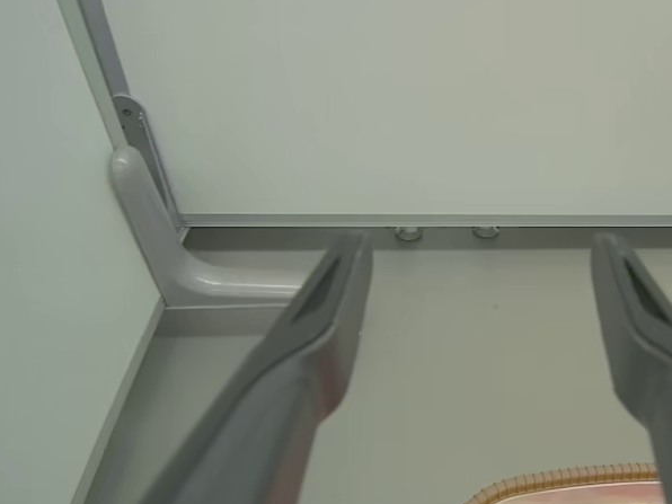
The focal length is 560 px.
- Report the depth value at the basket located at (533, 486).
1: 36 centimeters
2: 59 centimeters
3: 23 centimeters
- 1
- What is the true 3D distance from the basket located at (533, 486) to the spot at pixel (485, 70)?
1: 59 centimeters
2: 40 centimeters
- 2
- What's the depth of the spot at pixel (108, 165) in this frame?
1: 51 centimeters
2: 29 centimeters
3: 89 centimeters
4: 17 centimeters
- 1
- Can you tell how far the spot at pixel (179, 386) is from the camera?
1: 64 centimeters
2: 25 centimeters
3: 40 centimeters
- 1
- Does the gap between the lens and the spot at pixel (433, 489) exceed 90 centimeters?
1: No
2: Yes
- 1
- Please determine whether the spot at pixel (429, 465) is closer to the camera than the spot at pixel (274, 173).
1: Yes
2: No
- 1
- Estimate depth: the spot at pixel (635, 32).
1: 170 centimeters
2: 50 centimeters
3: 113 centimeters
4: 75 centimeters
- 2
